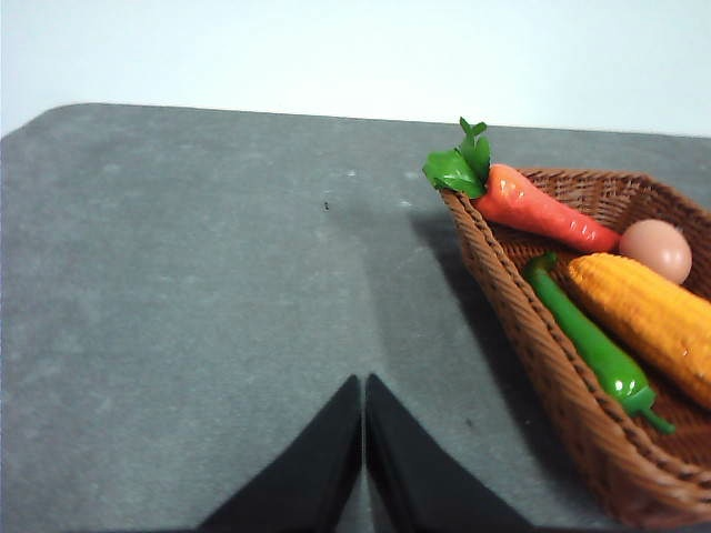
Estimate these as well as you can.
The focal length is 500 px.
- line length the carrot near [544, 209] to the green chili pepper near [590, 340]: 5.4 in
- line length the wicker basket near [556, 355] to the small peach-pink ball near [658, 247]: 7.3 in
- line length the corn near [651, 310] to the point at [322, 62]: 21.4 in
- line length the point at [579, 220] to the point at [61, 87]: 26.0 in
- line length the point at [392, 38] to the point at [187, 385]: 21.9 in
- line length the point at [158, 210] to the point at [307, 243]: 5.5 in
